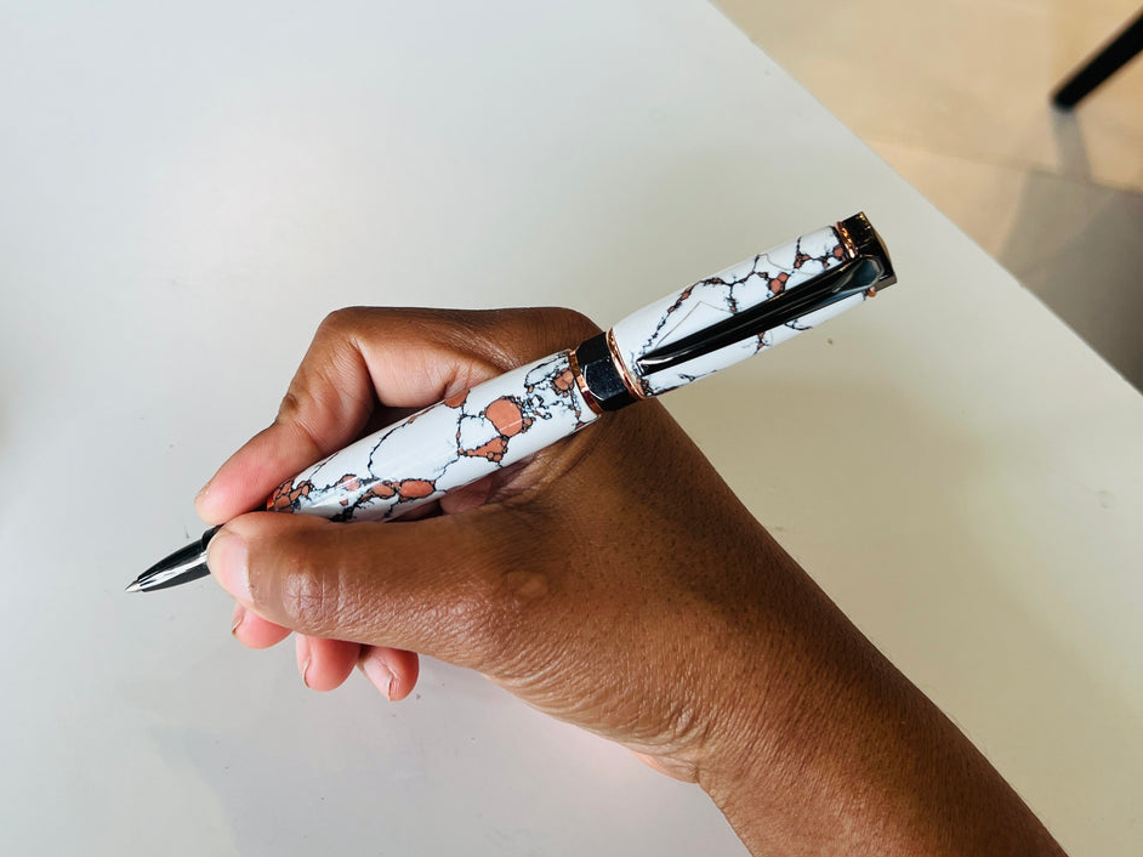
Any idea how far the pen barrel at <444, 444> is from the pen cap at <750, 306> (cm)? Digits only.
6.3
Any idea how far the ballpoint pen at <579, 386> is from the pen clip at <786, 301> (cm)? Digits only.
3.9
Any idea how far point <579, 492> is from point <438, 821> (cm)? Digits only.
6.9
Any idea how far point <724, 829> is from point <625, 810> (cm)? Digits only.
2.0
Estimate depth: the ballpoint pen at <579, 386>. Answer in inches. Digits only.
8.8
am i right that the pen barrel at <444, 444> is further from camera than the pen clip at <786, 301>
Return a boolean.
true
